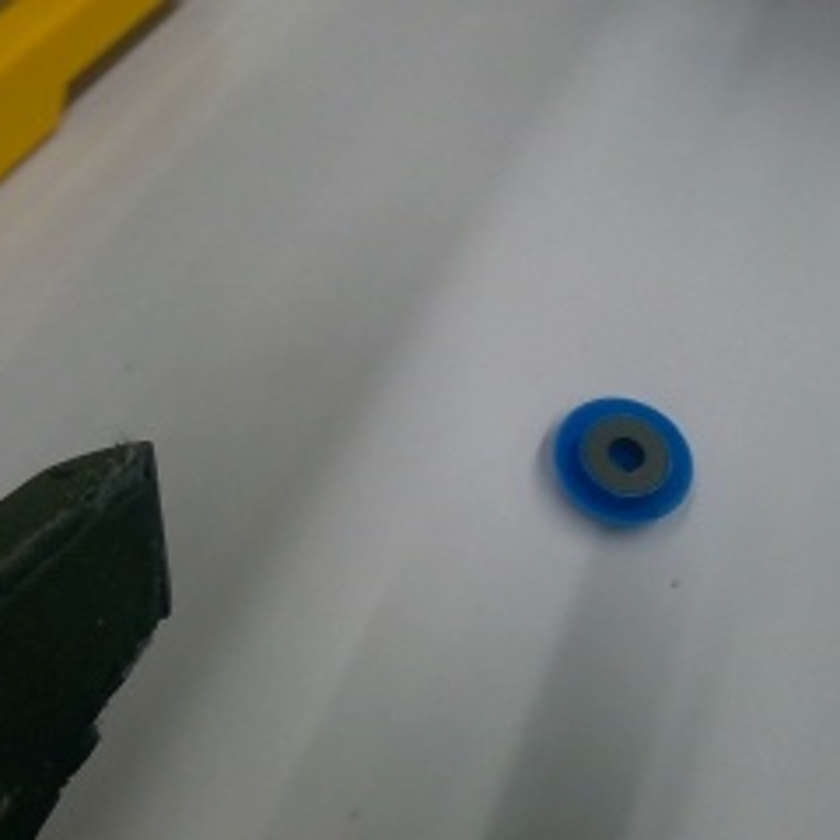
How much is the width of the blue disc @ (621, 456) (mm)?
29 millimetres.
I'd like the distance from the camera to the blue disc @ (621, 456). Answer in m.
0.160 metres.
